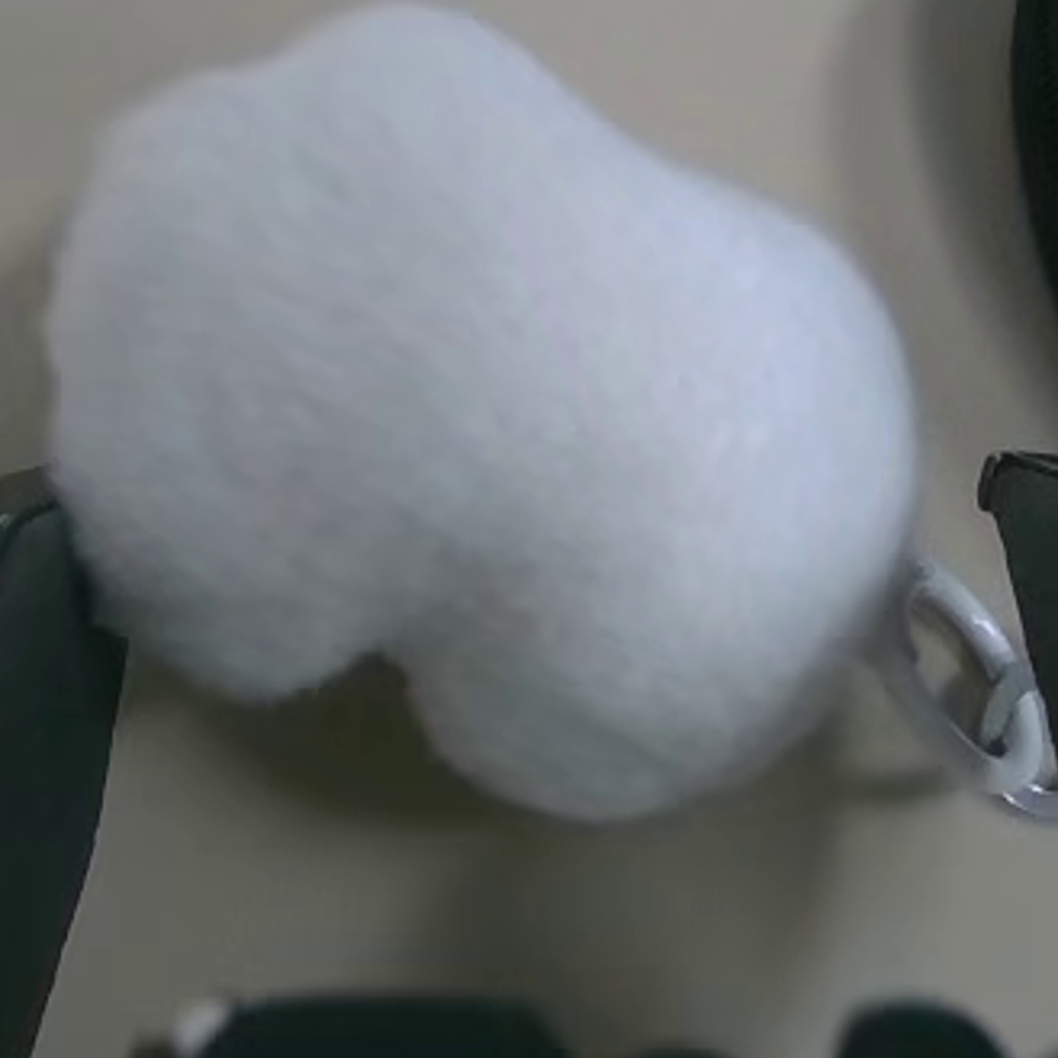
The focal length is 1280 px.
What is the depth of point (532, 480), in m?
0.078
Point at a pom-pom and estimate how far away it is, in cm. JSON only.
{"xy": [474, 445], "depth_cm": 7.7}
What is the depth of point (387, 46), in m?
0.082
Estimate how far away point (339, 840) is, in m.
0.099
